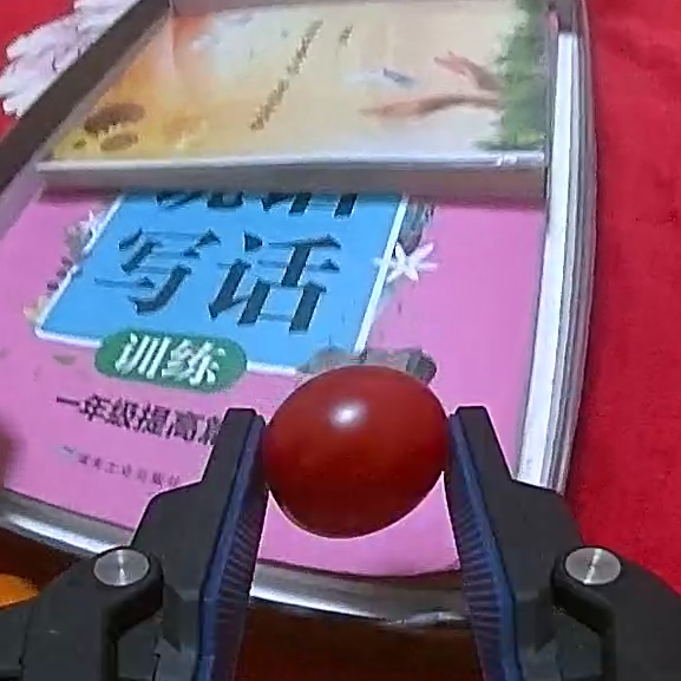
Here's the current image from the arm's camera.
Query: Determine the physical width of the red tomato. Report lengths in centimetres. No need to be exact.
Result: 3
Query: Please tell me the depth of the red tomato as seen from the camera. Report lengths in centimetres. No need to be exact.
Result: 11
